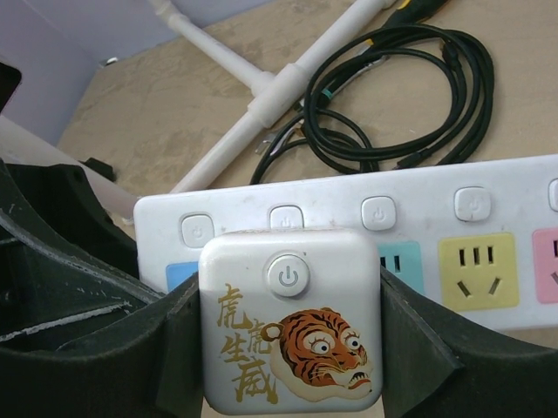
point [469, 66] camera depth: 12 inches
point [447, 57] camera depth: 13 inches
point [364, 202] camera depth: 7 inches
